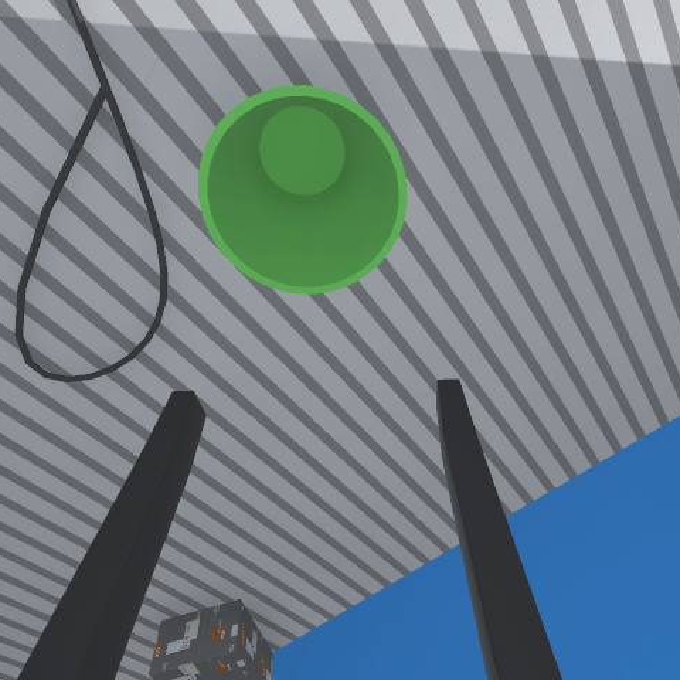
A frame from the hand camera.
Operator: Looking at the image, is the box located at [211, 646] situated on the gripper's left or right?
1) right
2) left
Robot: 2)
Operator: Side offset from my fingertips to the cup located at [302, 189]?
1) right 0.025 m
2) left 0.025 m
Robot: 2)
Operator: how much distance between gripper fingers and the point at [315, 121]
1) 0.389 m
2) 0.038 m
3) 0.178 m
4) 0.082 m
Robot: 3)
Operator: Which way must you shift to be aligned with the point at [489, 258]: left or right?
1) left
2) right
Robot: 2)
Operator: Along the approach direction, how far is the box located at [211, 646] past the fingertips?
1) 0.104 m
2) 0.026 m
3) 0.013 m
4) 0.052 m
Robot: 2)
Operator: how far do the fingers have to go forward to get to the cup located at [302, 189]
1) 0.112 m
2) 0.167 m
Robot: 2)
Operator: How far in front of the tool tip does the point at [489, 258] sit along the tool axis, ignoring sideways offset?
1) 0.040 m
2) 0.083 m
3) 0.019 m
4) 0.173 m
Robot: 4)
